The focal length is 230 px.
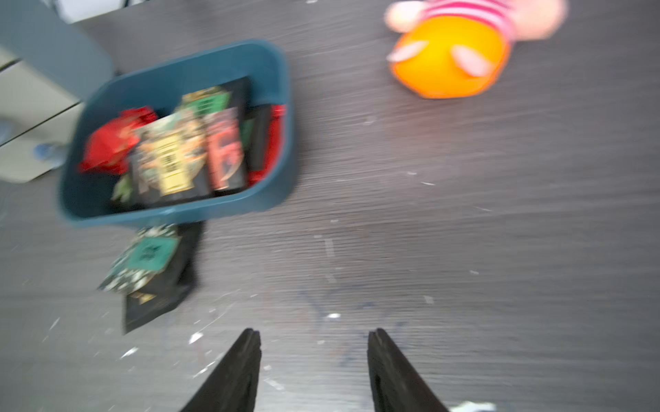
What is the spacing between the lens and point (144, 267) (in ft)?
0.77

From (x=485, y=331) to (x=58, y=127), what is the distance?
0.50 meters

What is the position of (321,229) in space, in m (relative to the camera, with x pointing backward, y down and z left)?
(-0.227, 0.021, -0.001)

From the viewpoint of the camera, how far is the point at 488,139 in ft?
0.71

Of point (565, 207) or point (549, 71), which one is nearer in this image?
point (565, 207)

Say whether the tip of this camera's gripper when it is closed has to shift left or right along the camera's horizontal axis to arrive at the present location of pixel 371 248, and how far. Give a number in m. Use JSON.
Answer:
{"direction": "right", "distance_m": 0.047}

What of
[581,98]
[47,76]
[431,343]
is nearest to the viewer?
[431,343]

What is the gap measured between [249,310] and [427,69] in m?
0.26

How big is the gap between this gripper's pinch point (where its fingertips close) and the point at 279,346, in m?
0.13

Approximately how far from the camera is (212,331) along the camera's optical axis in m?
0.22

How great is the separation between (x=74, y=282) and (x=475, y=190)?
0.45 metres

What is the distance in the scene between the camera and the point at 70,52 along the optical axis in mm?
300

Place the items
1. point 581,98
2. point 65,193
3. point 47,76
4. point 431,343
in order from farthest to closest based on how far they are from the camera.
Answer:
point 47,76 → point 65,193 → point 581,98 → point 431,343

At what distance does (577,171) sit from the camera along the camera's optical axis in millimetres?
193

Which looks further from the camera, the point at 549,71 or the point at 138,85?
the point at 138,85

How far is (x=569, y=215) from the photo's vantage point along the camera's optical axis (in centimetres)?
18.5

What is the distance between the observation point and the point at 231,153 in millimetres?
214

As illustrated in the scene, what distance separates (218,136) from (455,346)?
260mm

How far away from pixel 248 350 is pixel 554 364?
213 millimetres

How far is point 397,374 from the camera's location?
0.229ft

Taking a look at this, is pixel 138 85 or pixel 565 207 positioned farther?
pixel 138 85

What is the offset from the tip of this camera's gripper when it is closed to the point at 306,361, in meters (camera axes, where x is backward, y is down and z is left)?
(-0.102, 0.072, 0.012)

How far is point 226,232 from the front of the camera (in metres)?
0.25

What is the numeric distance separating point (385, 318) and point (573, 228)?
162 millimetres

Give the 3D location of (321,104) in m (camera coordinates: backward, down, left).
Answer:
(-0.270, -0.112, -0.002)

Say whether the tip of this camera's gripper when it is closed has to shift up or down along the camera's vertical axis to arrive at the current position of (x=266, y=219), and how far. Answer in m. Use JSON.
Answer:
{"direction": "up", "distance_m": 0.039}

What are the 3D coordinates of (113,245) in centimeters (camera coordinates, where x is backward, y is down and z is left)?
(-28.0, 4.3, 25.1)
